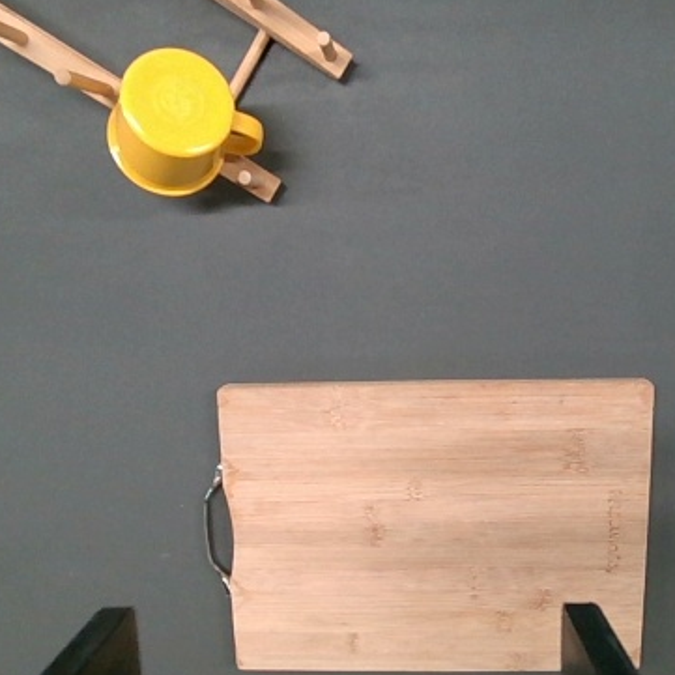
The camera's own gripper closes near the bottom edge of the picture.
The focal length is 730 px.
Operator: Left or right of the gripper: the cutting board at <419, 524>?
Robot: right
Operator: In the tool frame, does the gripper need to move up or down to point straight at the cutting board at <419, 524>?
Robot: down
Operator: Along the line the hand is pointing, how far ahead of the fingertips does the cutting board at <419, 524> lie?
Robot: 399 millimetres
